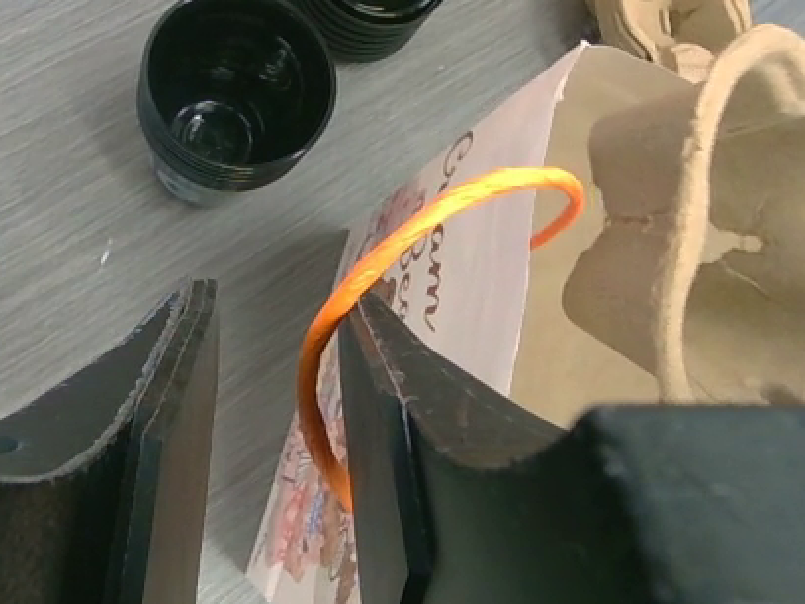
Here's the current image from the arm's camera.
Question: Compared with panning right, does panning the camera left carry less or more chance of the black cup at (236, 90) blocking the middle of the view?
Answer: more

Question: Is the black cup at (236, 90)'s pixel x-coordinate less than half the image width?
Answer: yes

